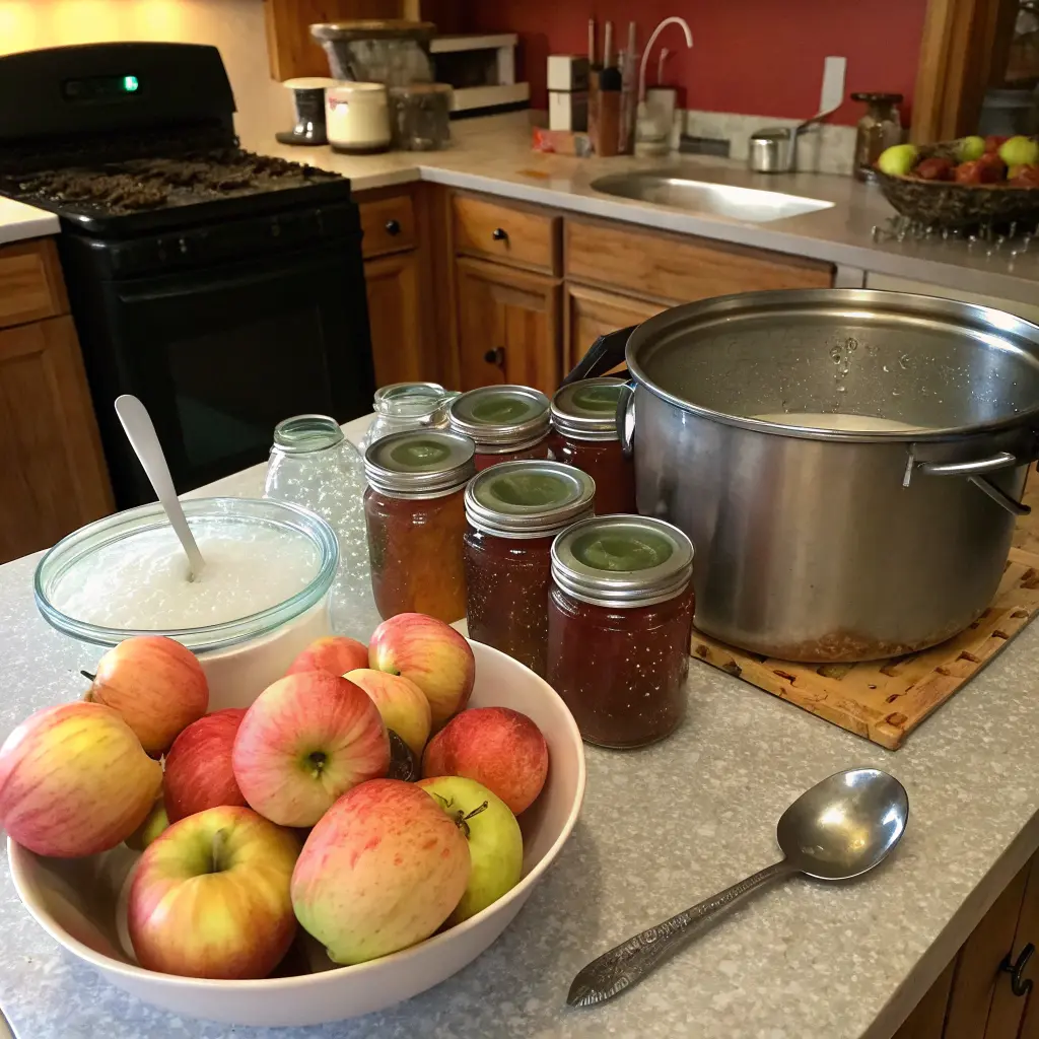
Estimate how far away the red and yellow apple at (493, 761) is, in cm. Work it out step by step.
Opposite edges: (429, 740), (543, 786)
Real span ≈ 7.2 cm
Span in the image = √((543 − 429)² + (786 − 740)²) = 123 px
Focal length ≈ 1010 px
Distance from the camera = focal length × real span / span in the image = 1010 × 7.2 / 123 = 59.1 cm
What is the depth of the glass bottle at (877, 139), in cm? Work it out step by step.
Opposite edges: (865, 92), (865, 181)
Real span ≈ 19.9 cm
Span in the image = 181 − 92 = 89 px
Distance from the camera = focal length × real span / span in the image = 1010 × 19.9 / 89 = 225.8 cm
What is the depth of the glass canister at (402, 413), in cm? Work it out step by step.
Opposite edges: (359, 448), (456, 392)
Real span ≈ 10.8 cm
Span in the image = √((456 − 359)² + (448 − 392)²) = 112 px
Distance from the camera = focal length × real span / span in the image = 1010 × 10.8 / 112 = 97.4 cm
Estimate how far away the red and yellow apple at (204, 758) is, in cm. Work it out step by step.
Opposite edges: (243, 709), (169, 822)
Real span ≈ 7.5 cm
Span in the image = √((243 − 169)² + (822 − 709)²) = 135 px
Distance from the camera = focal length × real span / span in the image = 1010 × 7.5 / 135 = 56.1 cm
